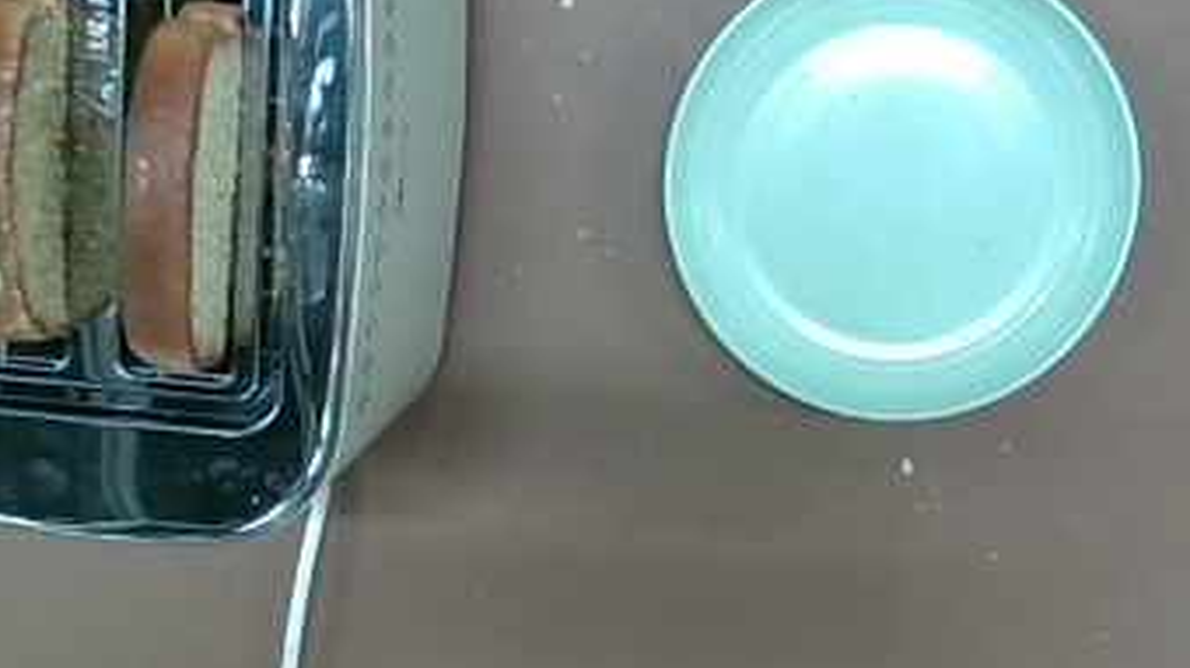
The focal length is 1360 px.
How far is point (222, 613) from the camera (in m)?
0.62
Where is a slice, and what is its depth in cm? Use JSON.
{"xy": [183, 117], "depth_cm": 36.9}
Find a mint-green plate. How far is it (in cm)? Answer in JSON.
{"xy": [901, 176], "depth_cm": 58.1}
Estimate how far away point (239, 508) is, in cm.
42.9
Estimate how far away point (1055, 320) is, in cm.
58.1
